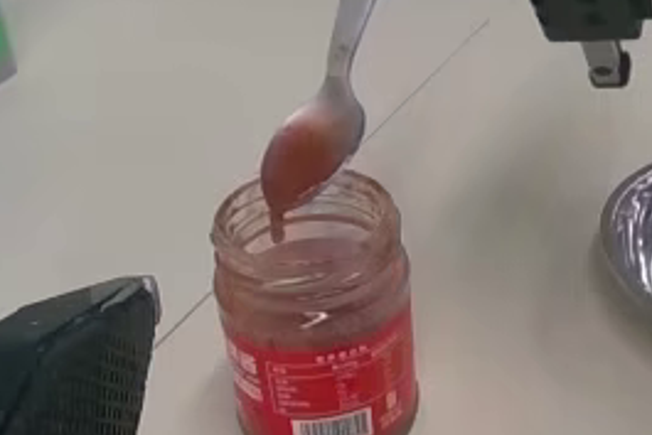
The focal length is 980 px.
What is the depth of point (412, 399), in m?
0.306
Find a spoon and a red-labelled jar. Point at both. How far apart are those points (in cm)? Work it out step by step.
Spoon: at (316, 141), depth ≈ 28.8 cm
Red-labelled jar: at (316, 305), depth ≈ 27.0 cm
Difference in the image plane ≈ 4.7 cm
Depth difference = 28.8 − 27.0 = 1.8 cm
Distance = √(difference in the image plane² + depth difference²) = √(4.7² + 1.8²) = 5.0 cm
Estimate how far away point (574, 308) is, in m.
0.359
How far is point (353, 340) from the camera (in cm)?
27.2
